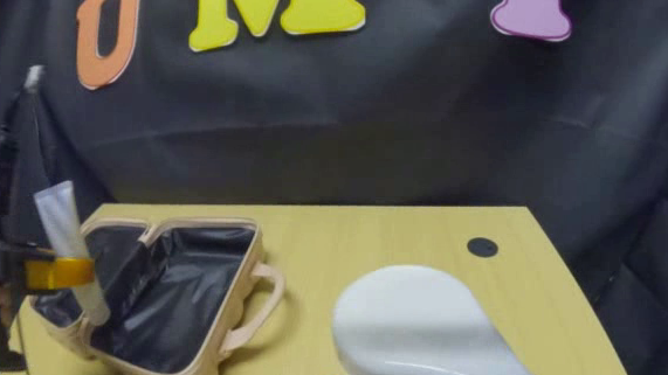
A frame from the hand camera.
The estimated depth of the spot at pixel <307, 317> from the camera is 506 millimeters.
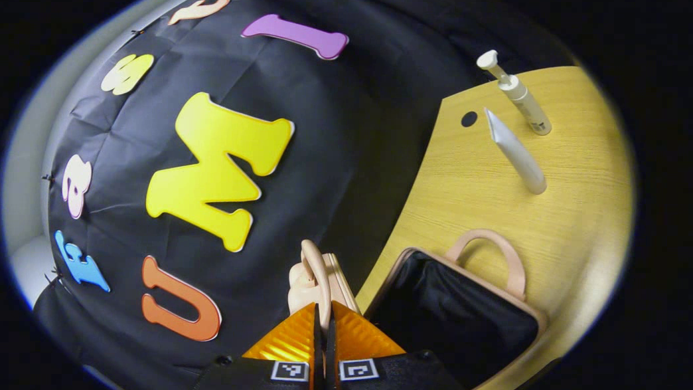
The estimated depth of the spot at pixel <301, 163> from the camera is 413 millimeters.
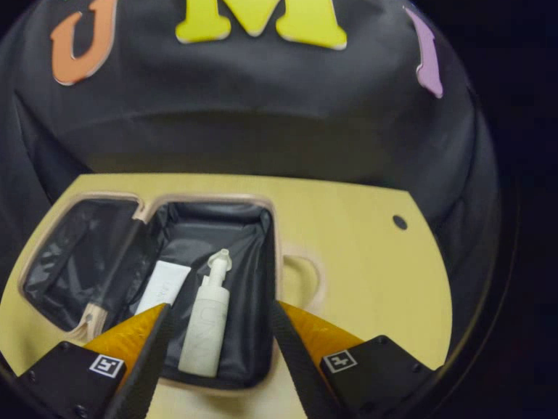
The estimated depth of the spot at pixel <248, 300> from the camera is 335 millimeters.
